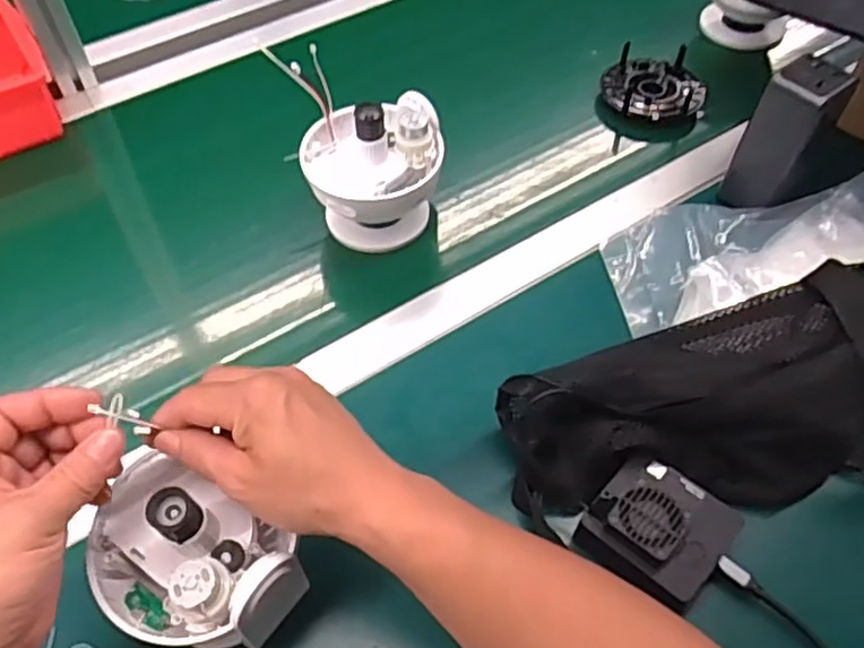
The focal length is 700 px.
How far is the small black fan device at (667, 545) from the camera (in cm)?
44.1
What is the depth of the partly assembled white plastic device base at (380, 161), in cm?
60.7
